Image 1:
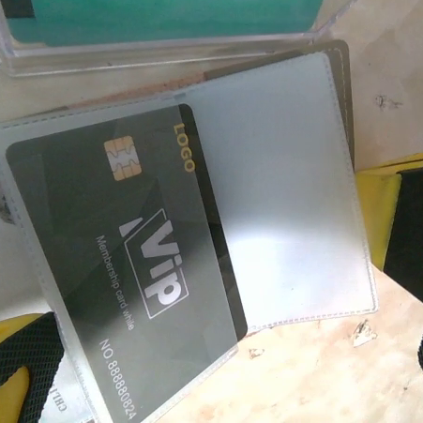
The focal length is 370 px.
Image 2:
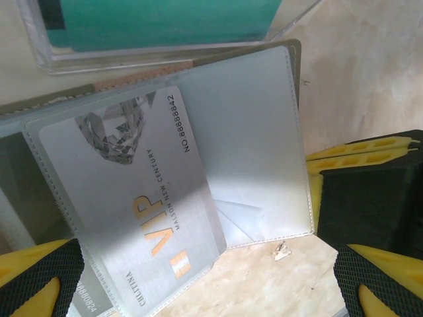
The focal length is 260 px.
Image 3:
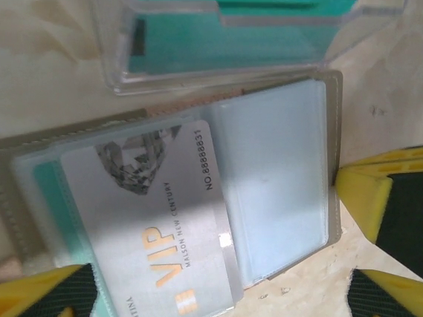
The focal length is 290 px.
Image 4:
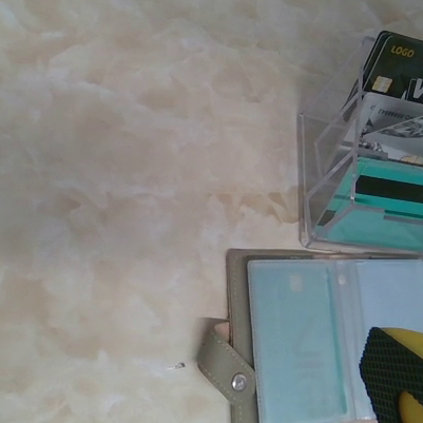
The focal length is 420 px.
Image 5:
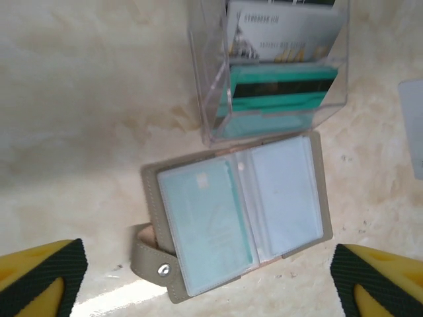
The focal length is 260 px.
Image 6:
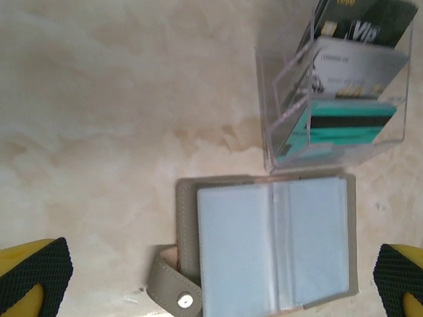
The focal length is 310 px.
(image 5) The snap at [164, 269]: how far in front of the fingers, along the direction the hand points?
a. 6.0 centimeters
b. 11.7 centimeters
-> a
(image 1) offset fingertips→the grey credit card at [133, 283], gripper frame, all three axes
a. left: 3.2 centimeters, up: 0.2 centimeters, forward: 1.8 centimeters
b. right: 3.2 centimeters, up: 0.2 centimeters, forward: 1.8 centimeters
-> a
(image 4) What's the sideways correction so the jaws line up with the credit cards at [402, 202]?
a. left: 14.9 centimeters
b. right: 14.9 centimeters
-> b
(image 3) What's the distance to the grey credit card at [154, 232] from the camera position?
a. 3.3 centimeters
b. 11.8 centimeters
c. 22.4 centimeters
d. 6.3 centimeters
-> b
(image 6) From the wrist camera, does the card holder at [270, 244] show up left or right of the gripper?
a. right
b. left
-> a
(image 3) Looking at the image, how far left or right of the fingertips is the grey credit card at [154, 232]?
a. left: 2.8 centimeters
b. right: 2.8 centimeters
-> a
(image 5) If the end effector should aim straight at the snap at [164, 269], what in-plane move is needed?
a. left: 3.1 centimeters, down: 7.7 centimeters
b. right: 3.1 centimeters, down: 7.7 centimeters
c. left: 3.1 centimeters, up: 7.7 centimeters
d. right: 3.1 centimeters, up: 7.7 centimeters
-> a
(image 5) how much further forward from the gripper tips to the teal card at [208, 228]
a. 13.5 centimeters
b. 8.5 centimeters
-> b
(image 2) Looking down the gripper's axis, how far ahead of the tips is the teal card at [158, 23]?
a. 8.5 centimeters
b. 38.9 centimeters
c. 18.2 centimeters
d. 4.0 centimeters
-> d
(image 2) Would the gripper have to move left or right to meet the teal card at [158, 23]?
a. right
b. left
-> b
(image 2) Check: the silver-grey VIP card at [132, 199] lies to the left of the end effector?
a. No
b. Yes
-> b
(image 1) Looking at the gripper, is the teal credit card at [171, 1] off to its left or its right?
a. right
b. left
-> b
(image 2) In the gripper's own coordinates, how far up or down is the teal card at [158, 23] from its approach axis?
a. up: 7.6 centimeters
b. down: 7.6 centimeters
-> a
